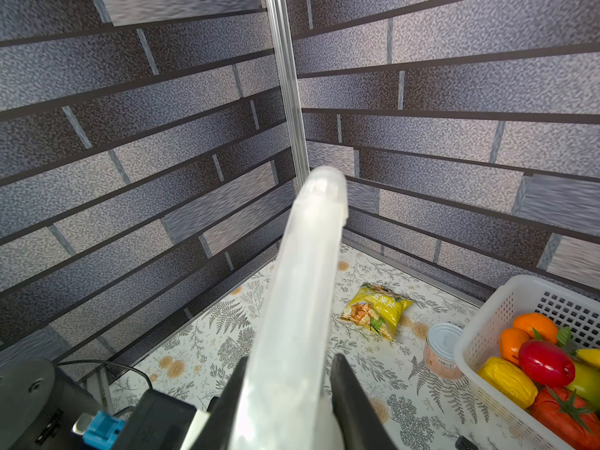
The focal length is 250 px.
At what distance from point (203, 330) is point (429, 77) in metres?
0.745

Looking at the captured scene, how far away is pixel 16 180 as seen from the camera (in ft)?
1.354

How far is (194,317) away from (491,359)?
0.707 metres

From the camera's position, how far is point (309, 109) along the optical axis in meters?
0.741

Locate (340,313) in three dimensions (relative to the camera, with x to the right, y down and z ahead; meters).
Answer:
(0.100, 0.207, 0.633)

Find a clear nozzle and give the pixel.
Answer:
(300,272)

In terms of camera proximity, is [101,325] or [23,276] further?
[101,325]

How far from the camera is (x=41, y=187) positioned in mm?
436

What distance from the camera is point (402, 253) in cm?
74.5

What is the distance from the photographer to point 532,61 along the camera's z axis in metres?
0.399

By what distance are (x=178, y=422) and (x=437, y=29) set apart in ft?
2.004

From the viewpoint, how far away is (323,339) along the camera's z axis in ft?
0.218

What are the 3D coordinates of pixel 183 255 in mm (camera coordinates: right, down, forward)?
(-315, 78, 668)

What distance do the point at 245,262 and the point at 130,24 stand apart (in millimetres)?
610

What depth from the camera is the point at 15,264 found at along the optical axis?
1.443ft

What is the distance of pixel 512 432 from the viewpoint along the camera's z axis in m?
0.414

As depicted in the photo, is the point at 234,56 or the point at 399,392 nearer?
the point at 399,392

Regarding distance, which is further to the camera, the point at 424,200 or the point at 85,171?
the point at 424,200
